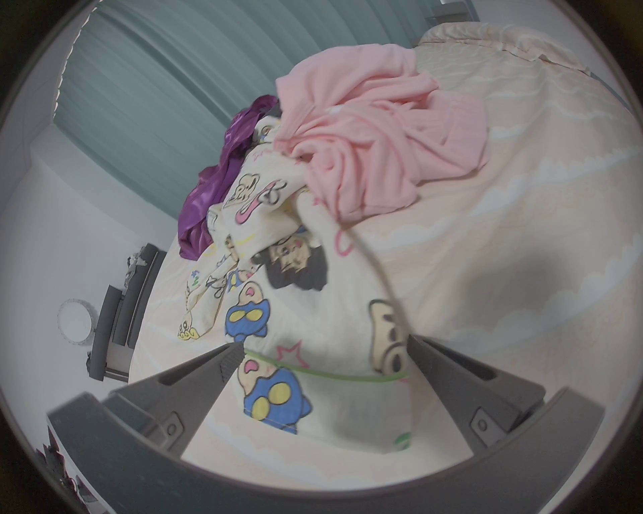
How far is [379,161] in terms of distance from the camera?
0.090 meters

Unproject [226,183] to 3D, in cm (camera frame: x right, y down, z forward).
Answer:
(-12.5, -9.8, 20.2)

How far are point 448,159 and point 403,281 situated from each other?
8.4 cm

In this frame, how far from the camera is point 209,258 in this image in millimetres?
184

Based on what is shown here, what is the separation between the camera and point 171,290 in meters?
0.326

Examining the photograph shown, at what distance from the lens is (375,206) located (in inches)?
4.21

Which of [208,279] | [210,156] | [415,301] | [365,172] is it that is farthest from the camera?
[210,156]

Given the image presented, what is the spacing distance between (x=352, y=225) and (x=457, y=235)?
0.068 meters

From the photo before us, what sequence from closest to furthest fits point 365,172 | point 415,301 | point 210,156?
point 415,301 → point 365,172 → point 210,156

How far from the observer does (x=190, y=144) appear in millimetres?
1117

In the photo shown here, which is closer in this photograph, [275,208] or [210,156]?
[275,208]

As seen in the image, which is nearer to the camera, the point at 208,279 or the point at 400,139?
the point at 400,139

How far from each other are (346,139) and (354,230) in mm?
61

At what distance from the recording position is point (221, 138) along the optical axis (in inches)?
44.14

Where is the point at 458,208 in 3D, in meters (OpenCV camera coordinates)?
(0.078, -0.027, 0.080)

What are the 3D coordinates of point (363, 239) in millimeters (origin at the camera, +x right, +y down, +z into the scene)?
(27, -12, 111)

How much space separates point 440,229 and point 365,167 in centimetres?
5.6

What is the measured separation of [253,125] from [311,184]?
0.201 metres

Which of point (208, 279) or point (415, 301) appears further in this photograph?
point (208, 279)

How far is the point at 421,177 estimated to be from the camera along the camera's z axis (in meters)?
0.093

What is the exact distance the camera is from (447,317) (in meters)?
0.064

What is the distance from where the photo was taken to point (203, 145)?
1149 millimetres

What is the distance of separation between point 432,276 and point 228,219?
0.492 feet
